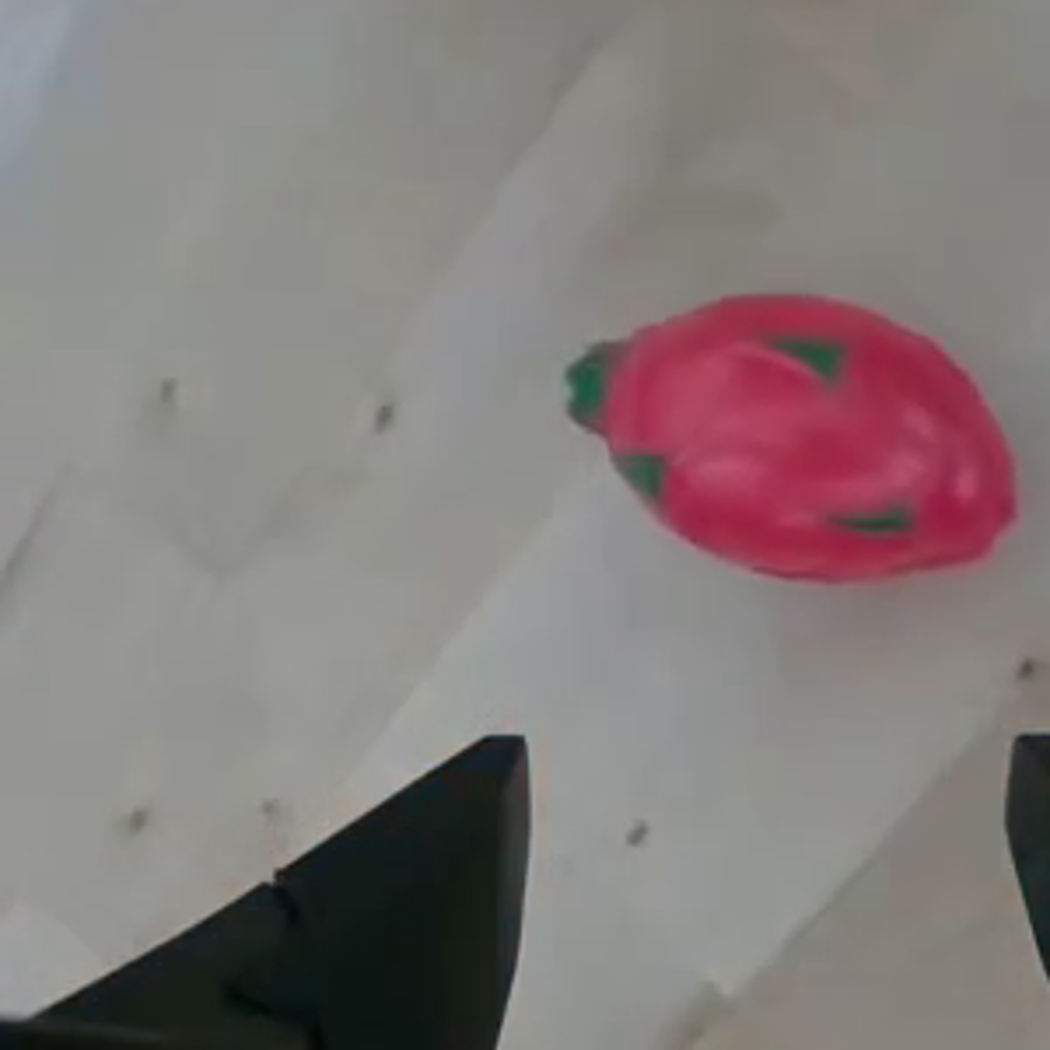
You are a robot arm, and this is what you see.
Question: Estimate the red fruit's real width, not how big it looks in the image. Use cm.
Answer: 4.6 centimeters.

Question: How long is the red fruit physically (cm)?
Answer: 6.5 centimeters.

